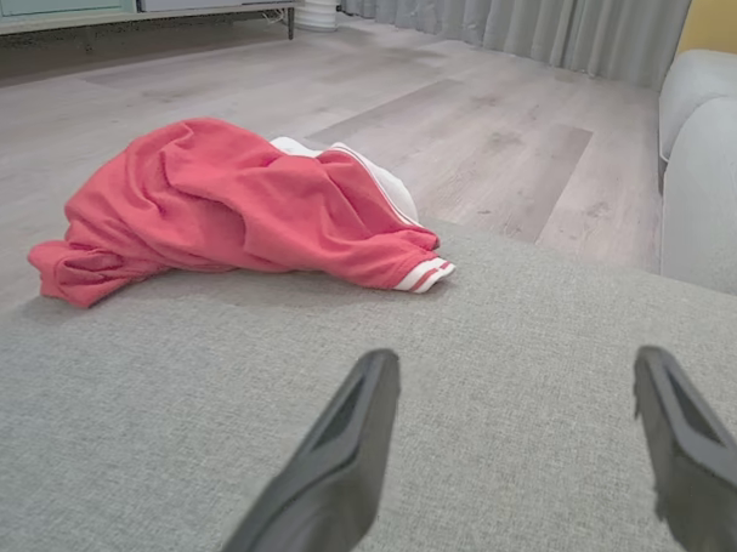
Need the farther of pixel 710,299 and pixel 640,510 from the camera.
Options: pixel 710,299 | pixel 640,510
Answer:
pixel 710,299
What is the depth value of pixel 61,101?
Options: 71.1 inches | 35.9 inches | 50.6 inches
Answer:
71.1 inches
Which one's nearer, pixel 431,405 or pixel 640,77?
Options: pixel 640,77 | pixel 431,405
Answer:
pixel 431,405
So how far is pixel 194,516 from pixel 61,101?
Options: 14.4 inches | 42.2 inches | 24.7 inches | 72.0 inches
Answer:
72.0 inches
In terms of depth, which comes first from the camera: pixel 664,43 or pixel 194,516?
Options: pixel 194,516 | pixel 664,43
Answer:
pixel 194,516
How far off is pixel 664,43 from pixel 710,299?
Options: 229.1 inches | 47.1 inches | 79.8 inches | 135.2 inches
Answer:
135.2 inches
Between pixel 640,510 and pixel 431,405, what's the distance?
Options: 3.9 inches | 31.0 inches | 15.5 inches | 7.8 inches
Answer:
3.9 inches
